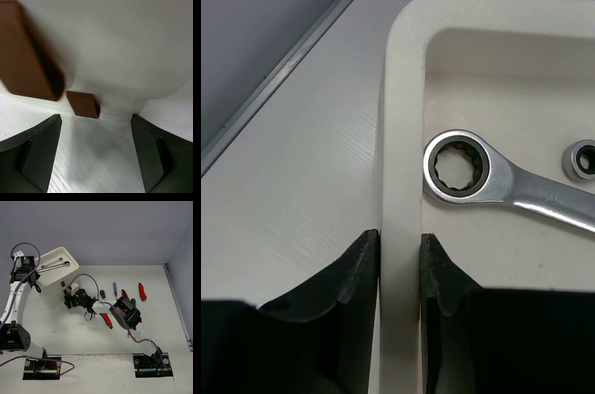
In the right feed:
- Robot, how far are your fingertips from the shallow rimmed tray @ [401, 115]?
- 5.4 centimetres
- What's the fingertip-to-target distance if the target is the larger wrench @ [558, 203]?
- 7.0 centimetres
